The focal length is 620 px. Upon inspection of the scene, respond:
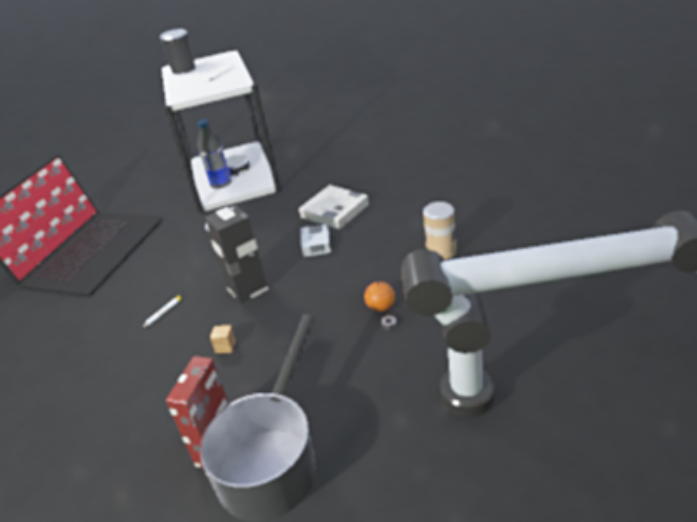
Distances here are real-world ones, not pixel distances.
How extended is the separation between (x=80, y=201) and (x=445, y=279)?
1245 millimetres

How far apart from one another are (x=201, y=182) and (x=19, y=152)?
2.965ft

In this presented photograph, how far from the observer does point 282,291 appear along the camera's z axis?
140.5 centimetres

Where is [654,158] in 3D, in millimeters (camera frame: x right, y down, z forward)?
(817, -276, 1633)

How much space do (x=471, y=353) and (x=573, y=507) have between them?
10.17 inches

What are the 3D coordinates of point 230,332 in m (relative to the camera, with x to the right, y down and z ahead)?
(-0.241, 0.145, 1.271)

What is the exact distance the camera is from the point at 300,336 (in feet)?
3.643

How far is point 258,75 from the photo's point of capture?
2593mm

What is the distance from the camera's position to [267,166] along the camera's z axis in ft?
6.129

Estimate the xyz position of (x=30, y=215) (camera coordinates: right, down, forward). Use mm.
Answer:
(-831, -121, 1598)

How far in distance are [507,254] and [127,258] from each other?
1050 mm

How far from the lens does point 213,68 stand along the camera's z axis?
1732 mm

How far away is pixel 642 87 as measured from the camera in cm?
198.4

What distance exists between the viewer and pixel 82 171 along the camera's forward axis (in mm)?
2061

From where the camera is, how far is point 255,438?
1088mm

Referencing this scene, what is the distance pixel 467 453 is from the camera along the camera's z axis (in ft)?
3.318

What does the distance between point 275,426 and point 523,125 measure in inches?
49.62

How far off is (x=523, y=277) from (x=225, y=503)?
1.880ft
